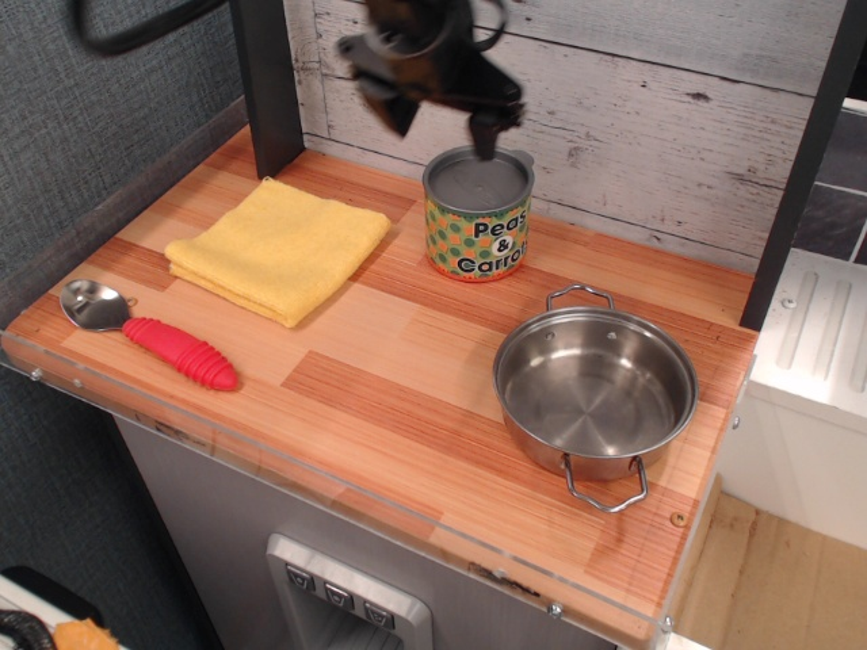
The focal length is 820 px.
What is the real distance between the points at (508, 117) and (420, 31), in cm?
8.1
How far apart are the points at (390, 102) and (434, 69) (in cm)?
7.1
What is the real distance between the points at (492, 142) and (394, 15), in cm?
10.4
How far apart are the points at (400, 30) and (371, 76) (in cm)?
7.7
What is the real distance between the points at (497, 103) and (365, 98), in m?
0.082
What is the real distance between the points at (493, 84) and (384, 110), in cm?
7.3
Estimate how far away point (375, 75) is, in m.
0.441
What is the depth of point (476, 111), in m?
0.432
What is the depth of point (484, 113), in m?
0.426
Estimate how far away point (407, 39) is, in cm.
37.4
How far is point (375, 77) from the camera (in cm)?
44.2
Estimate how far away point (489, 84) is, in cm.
41.4
